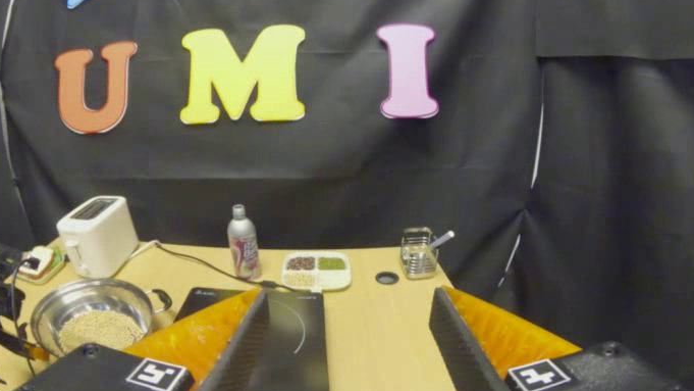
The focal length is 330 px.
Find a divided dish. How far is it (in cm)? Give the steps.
Position in the image: (316, 269)
Endpoints: (282, 272), (351, 272)
Apparent size = 351 - 282 = 69 px
Real size ≈ 16.0 cm
Depth = focal length · real size / apparent size = 330 · 16.0 / 69 = 76.5 cm
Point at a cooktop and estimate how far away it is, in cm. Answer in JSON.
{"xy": [294, 364], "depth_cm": 40.2}
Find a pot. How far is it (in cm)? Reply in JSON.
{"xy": [95, 313], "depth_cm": 44.5}
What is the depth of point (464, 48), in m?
0.816
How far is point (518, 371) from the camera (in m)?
0.066
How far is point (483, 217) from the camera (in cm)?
93.5
